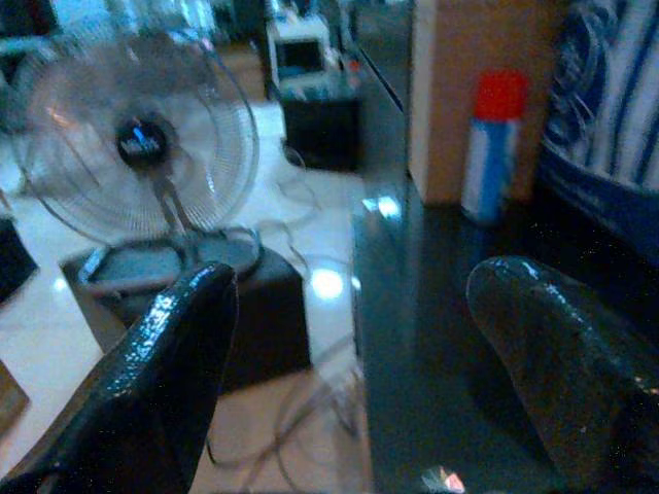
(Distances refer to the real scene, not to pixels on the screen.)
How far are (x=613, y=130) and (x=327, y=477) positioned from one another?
75.1 cm

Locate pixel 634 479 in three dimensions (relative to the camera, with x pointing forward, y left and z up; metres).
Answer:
(0.060, -0.044, -0.034)

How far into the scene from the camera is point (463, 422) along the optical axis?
30.5cm

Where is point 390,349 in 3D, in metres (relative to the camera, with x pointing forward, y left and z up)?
(0.373, -0.055, -0.096)

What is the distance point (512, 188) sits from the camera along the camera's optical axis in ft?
1.91

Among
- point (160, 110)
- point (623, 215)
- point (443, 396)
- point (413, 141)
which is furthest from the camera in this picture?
point (160, 110)

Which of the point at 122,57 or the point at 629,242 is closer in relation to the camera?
the point at 629,242

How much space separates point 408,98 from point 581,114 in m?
0.27

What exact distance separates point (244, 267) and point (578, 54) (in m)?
0.68

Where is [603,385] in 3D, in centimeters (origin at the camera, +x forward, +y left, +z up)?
(6.2, -4.1, -2.1)

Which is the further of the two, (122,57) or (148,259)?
(148,259)

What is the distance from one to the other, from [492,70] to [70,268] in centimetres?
93.9

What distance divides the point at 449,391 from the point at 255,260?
2.082ft

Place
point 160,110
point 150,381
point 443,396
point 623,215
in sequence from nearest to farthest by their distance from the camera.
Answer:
point 150,381
point 443,396
point 623,215
point 160,110

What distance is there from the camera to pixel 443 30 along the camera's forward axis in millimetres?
491

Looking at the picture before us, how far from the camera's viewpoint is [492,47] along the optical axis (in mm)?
496

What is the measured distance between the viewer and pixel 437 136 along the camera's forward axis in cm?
55.6

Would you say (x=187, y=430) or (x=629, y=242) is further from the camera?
(x=629, y=242)

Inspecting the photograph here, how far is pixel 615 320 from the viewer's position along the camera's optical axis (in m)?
0.07

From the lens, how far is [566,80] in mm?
484

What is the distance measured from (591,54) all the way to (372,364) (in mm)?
399

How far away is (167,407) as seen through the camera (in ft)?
0.21

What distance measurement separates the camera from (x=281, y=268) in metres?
0.90
